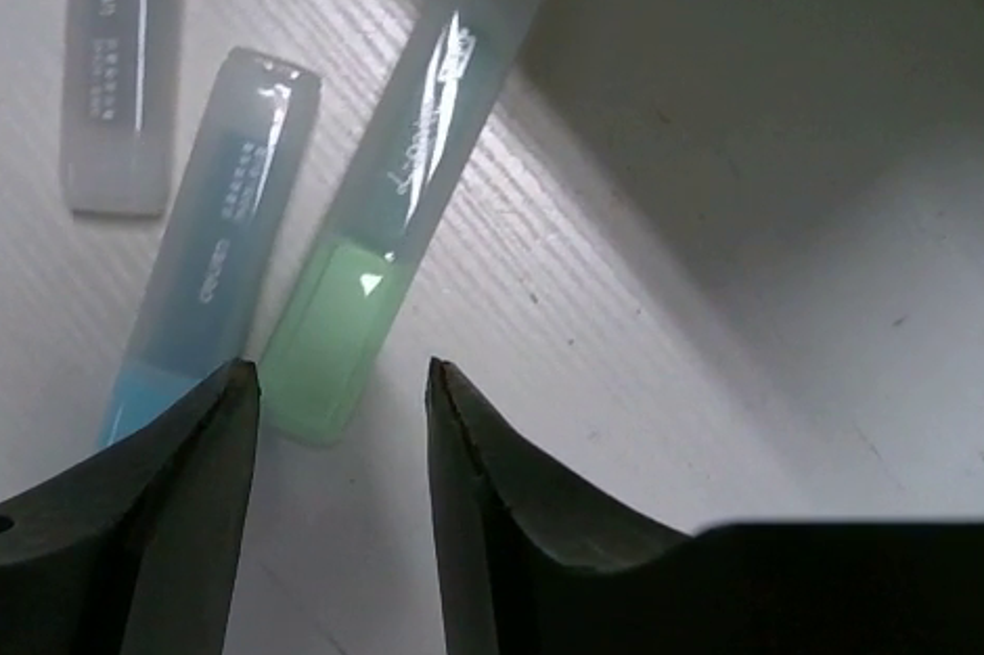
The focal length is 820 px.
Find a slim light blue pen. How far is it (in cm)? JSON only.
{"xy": [195, 314], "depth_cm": 18.5}
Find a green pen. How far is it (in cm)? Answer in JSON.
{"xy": [470, 32], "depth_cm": 18.8}
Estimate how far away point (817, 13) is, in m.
0.191
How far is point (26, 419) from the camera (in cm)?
19.1
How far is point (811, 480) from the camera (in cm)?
19.8
